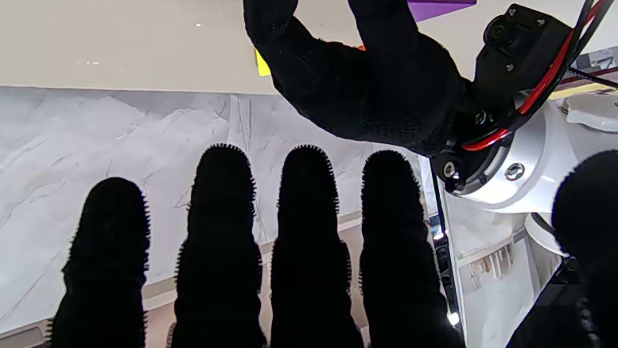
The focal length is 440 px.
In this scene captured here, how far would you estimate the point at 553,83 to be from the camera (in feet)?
0.743

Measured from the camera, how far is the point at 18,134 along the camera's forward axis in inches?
20.31

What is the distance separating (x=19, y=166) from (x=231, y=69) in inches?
10.79

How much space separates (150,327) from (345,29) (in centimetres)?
46.7

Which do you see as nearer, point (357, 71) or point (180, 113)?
point (357, 71)

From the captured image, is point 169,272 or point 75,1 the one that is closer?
point 75,1

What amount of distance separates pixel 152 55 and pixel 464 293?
5.169ft

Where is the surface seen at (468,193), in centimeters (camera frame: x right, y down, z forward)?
(9.7, 1.2, 26.6)

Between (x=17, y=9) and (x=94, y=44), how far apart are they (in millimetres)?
91

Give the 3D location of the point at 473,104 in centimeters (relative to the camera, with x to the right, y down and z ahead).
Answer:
(9.7, -4.1, 25.3)

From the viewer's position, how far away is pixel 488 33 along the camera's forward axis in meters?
0.248

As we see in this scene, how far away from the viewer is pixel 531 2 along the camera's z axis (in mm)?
447

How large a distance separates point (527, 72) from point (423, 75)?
6.5 cm

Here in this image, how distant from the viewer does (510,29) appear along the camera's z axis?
0.788ft

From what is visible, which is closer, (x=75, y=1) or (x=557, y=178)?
(x=557, y=178)

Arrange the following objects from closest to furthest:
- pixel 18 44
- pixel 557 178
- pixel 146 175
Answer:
pixel 557 178, pixel 18 44, pixel 146 175

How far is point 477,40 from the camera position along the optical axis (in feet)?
1.890

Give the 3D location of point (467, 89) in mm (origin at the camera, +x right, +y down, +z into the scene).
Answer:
(97, -52, 262)

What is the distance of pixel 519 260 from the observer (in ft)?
7.143

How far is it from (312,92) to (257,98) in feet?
2.104

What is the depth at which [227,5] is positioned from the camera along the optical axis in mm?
339

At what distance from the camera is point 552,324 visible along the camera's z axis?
375.6cm

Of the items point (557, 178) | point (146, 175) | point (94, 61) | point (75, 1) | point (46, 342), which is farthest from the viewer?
point (146, 175)
